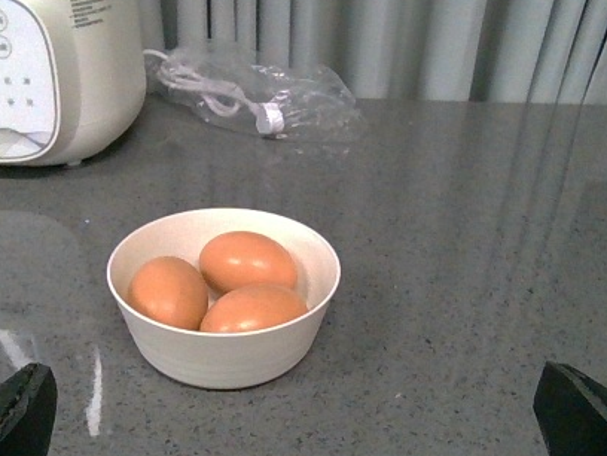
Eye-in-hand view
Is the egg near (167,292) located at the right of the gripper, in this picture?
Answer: No.
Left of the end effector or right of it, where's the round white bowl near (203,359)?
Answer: Left.
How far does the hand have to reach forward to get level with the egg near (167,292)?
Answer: 165 mm.
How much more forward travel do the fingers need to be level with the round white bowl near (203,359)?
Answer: 133 mm.
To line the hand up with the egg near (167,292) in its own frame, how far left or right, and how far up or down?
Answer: Left by 42 mm and down by 96 mm.
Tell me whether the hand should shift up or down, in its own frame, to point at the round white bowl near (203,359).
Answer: Down.
